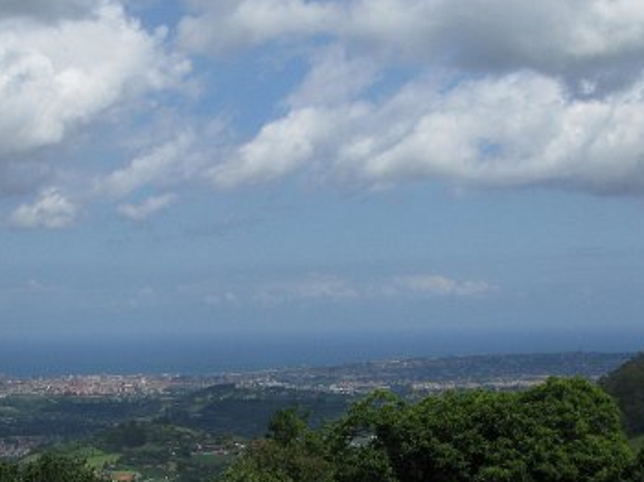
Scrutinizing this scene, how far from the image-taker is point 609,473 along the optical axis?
38.6 m

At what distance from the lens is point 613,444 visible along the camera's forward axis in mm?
39684

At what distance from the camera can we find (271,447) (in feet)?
141

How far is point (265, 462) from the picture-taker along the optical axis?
1644 inches

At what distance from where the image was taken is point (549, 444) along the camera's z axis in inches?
1522

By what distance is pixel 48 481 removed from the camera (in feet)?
114

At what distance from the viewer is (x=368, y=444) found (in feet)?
133

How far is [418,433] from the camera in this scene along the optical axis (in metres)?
38.9

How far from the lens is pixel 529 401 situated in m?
40.2
